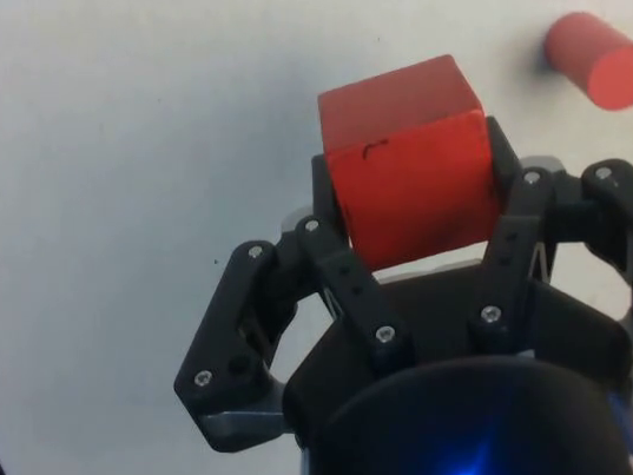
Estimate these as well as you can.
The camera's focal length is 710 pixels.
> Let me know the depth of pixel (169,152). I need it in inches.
Roughly 15.1in.
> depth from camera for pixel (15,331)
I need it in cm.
Approximately 44.1cm.
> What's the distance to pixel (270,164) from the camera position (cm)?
Looks like 38.7cm.
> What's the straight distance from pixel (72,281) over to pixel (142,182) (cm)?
About 8.1cm, straight-line.
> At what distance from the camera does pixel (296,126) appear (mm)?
Somewhere near 377mm.
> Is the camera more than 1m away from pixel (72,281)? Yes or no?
No
